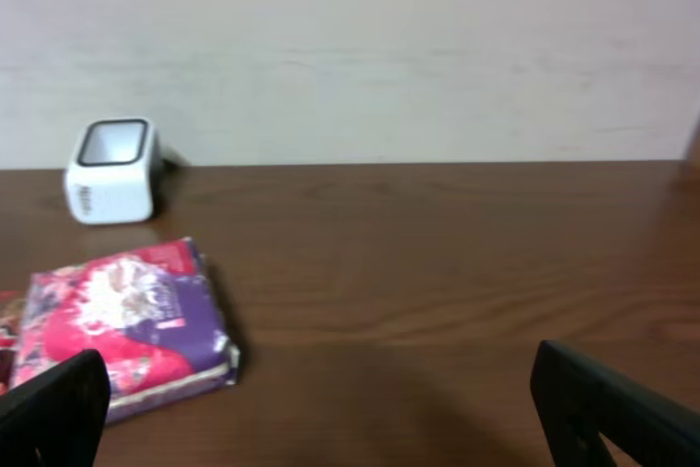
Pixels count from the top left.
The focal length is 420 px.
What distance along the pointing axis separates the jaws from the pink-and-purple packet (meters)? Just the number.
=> 0.151
